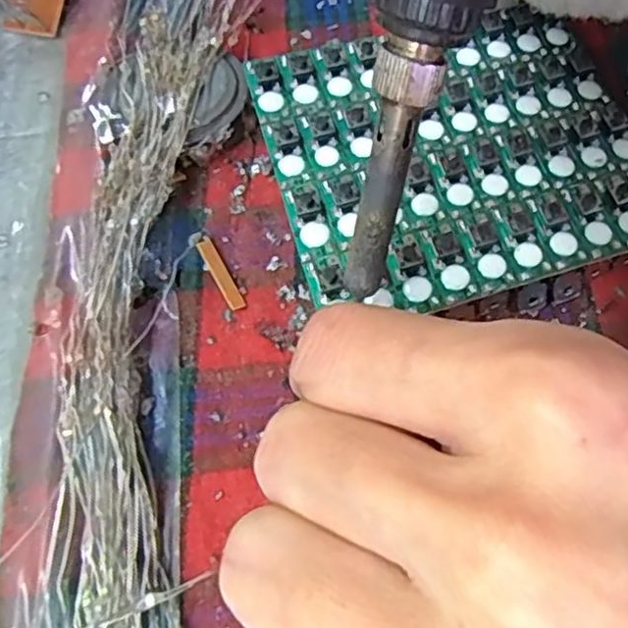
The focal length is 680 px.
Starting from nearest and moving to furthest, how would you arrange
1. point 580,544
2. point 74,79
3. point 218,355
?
point 580,544 < point 218,355 < point 74,79

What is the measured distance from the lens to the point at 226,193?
0.19 m

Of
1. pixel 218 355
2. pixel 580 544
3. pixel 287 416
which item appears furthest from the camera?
pixel 218 355

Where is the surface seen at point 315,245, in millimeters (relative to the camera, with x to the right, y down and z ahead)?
(1, -17, 167)

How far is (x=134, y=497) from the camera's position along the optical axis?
157 mm

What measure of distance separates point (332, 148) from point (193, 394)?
2.79 inches

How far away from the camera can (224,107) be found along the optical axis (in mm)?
192

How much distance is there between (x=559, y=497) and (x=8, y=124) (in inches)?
7.84

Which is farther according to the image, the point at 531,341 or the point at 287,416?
the point at 287,416

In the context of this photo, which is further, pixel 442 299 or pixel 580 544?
pixel 442 299

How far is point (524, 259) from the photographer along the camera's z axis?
0.16 m

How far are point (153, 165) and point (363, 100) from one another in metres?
0.06

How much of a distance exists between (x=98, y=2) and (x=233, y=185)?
0.08 meters

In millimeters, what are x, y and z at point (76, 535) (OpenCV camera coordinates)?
(-47, 45, 154)

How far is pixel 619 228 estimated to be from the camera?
15.7 centimetres

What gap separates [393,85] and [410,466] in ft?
0.22

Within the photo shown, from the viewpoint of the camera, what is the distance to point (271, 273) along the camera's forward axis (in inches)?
7.15

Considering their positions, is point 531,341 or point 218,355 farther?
point 218,355

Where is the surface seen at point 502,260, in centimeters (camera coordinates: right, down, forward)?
(4.6, -1.3, 15.8)

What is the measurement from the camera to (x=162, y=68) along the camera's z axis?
19.7 cm

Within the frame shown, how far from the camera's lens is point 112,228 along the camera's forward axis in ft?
0.58

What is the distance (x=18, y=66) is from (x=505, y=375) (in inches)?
7.99

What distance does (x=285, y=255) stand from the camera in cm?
18.3
